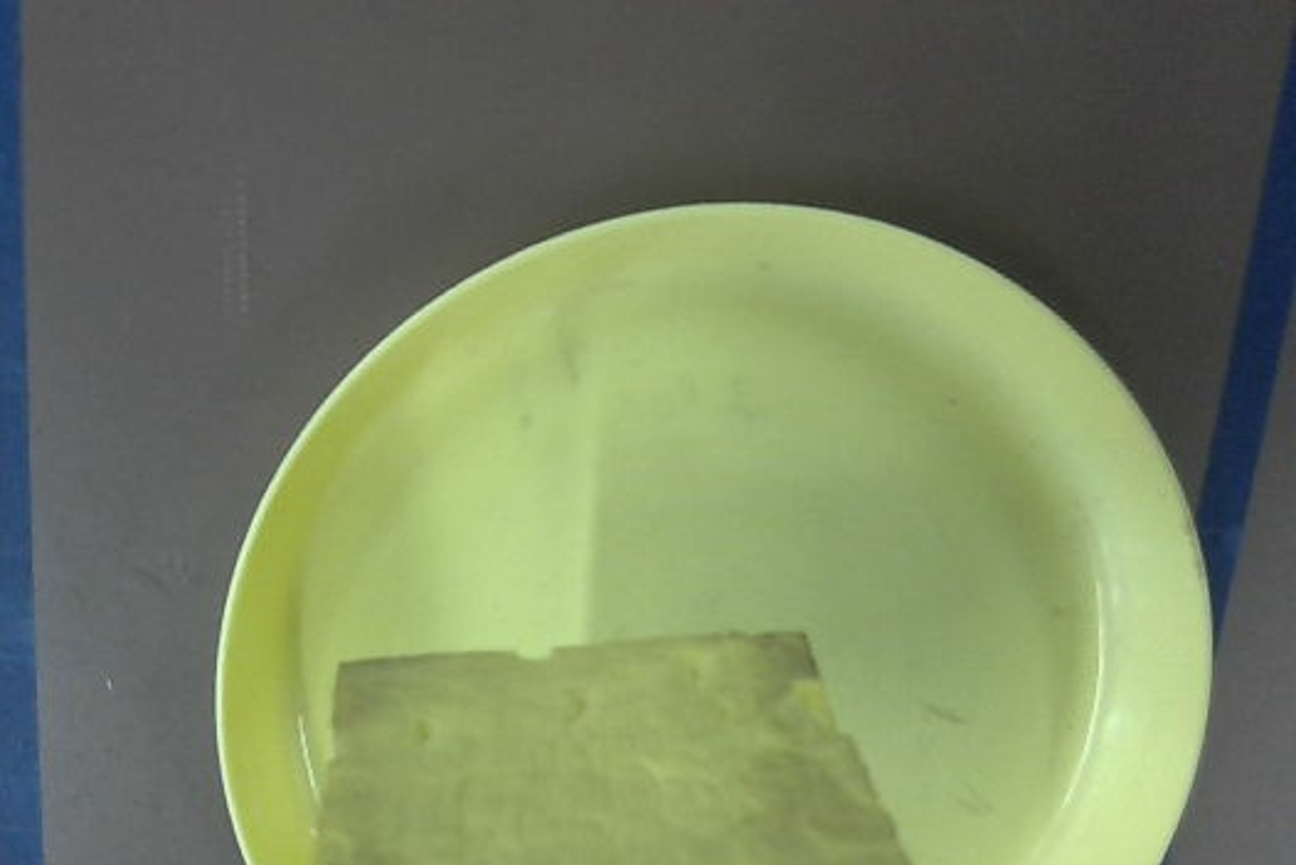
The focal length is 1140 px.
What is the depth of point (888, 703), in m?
0.231
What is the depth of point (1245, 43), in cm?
20.5
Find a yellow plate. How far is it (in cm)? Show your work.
Position in the image: (696, 417)
Edges: (256, 517), (1207, 704)
Size in pixels = sqrt((1207 - 256)^2 + (704 - 517)^2) = 969 px
Physical size: about 18.3 cm
Depth = focal length * physical size / size in pixels = 1140 * 18.3 / 969 = 21.5 cm
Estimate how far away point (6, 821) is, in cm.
23.5
